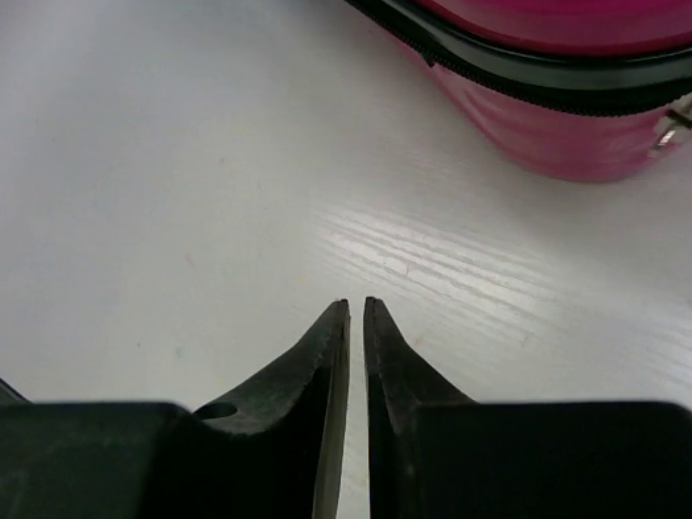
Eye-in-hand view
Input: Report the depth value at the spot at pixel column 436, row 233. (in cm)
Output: It's 25.9cm away.
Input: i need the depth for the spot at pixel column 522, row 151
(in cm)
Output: The spot at pixel column 522, row 151 sits about 22.6cm away.
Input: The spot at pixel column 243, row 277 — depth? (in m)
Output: Roughly 0.299m.
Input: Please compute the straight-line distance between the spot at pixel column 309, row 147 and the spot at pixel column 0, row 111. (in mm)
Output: Around 306mm, point to point.
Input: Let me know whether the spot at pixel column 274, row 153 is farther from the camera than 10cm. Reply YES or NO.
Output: YES
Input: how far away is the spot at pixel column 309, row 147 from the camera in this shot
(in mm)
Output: Close to 306mm.
